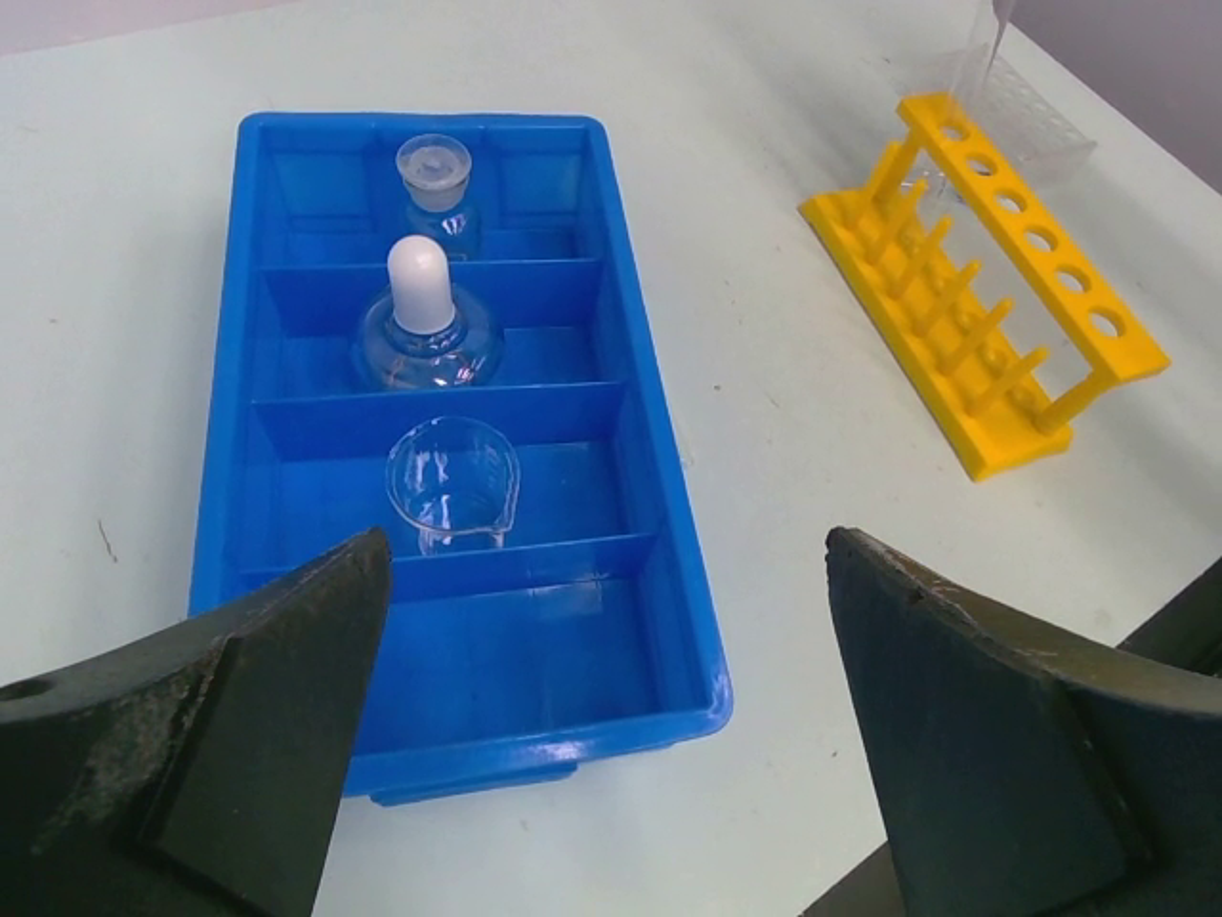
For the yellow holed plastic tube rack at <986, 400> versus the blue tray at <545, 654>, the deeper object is the yellow holed plastic tube rack.
